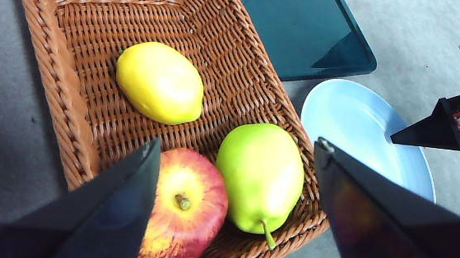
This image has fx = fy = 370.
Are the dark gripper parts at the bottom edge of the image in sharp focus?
No, they are blurred.
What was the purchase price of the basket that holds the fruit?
The purchase price of the basket cannot be determined from the photo.
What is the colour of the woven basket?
The woven basket is brown.
how far should the hand go to the side and up or down to be in front of the green pear at (261, 174)
Reply in plain English.
15 mm right and 86 mm down, then it's aligned.
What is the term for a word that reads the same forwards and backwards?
A palindrome
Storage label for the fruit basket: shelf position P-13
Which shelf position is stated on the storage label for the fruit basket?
P-13
Left/right offset of the lemon at (159, 82) with respect to the end effector? Reply in plain English.
Around 61 mm left.
